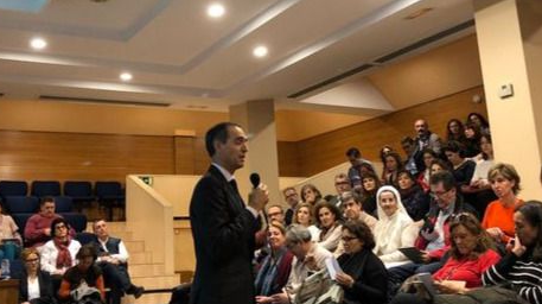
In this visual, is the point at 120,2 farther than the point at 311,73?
No

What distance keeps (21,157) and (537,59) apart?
7543 millimetres

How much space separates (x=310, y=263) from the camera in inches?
165

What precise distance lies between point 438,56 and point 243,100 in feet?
8.77

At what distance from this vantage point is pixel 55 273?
18.6 ft

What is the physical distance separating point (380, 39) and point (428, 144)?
118cm

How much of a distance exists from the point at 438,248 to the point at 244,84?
4.17m

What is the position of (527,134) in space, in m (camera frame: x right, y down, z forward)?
(1.91, -0.13, 5.14)

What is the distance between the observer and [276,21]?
6202mm

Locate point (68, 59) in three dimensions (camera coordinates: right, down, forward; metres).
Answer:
(-2.16, -0.98, 7.04)

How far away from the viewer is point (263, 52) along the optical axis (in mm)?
7115

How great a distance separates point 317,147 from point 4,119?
530 cm

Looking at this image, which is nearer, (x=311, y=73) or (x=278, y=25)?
(x=278, y=25)

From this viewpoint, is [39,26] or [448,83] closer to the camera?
[39,26]

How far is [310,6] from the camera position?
5.87m

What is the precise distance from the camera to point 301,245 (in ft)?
13.6

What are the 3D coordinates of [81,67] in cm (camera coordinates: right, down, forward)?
(-206, -92, 718)

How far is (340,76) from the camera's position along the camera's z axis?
7.96 meters

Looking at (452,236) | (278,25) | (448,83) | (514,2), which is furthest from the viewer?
(448,83)

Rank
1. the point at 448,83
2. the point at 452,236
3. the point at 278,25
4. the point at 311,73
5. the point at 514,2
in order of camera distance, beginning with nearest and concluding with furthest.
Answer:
1. the point at 452,236
2. the point at 514,2
3. the point at 278,25
4. the point at 311,73
5. the point at 448,83

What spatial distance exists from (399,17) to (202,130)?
615 centimetres

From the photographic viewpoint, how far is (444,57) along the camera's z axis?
9073mm

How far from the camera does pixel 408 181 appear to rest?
5601mm
